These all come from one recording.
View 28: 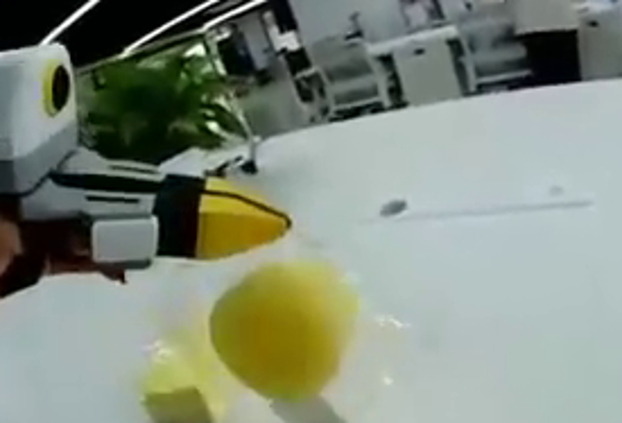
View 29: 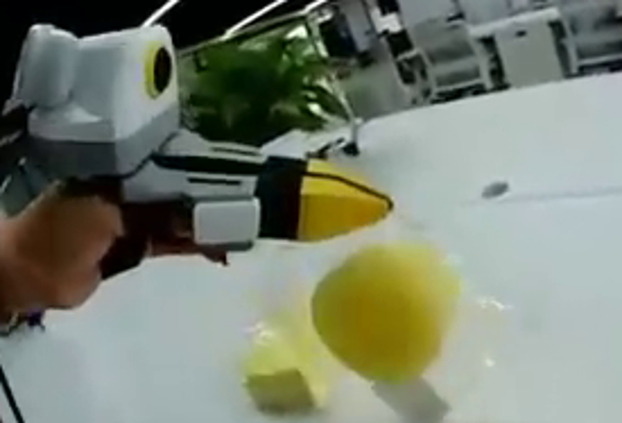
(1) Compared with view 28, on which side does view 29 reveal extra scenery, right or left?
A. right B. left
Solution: B. left
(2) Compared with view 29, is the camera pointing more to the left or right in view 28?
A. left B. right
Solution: B. right
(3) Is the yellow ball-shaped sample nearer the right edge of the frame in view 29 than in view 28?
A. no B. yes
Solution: B. yes
